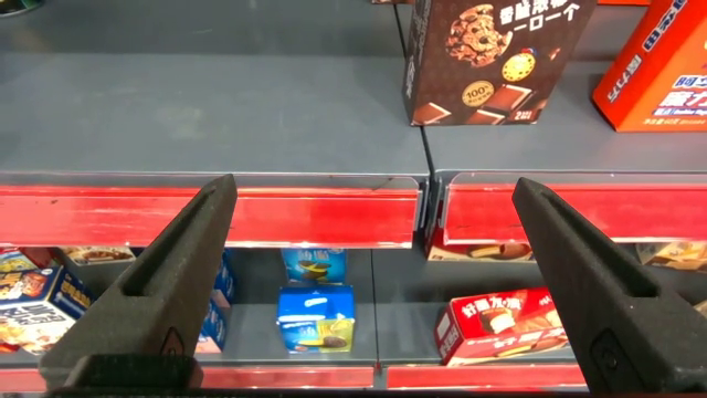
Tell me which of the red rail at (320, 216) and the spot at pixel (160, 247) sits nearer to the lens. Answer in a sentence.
For the red rail at (320, 216) versus the spot at pixel (160, 247), closer to the camera is the spot at pixel (160, 247).

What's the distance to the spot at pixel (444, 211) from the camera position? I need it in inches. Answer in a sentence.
The range from the camera to the spot at pixel (444, 211) is 8.7 inches.

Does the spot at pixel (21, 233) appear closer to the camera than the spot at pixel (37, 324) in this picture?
Yes

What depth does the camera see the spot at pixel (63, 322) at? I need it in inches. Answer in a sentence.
The camera sees the spot at pixel (63, 322) at a depth of 18.5 inches.

